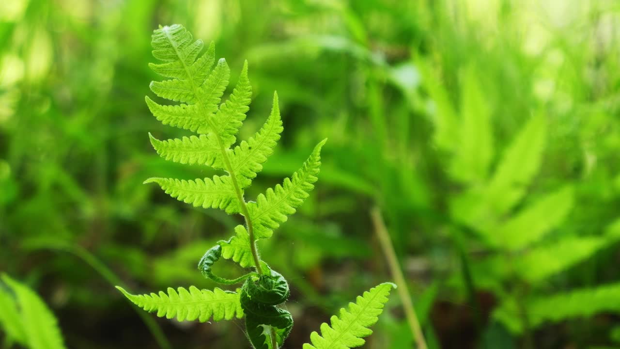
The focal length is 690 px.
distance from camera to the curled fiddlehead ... 9.5 in
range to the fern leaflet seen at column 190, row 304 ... 9.6 in
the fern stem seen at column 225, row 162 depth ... 9.4 in
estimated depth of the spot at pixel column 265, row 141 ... 9.3 in
